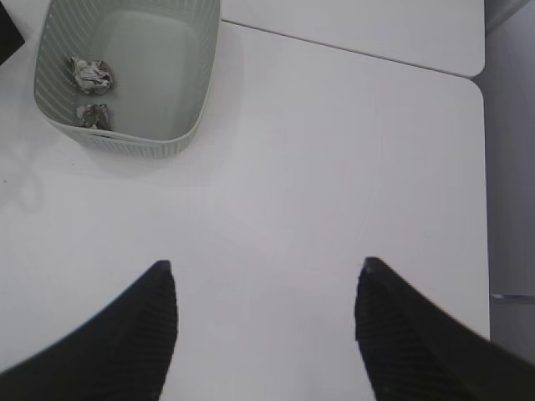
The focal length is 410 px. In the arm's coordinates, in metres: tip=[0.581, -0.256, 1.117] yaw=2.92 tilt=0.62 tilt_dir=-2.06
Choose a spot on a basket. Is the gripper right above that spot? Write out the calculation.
Basket: pixel (126, 142)
Spot straight below the gripper: (201, 259)
Gap right in the image ≈ -0.073 m
Gap up in the image ≈ 0.107 m
Image right, in the arm's axes = (cos(yaw), sin(yaw)) = (cos(2.92), sin(2.92)) = (-0.976, 0.220)
Image up, in the arm's axes = (-sin(yaw), cos(yaw)) = (-0.220, -0.976)
Move = gap right × image right + gap up × image up = -0.073 × (-0.976, 0.220) + 0.107 × (-0.220, -0.976) = (0.048, -0.120) m
New position = tip + move = (0.581, -0.256) + (0.048, -0.120) = (0.629, -0.376) m
Length of the move = √(0.048² + (-0.120)²) = 0.129 m
Lined up (within 0.02 m)? 0.129 ≥ 0.02, so no
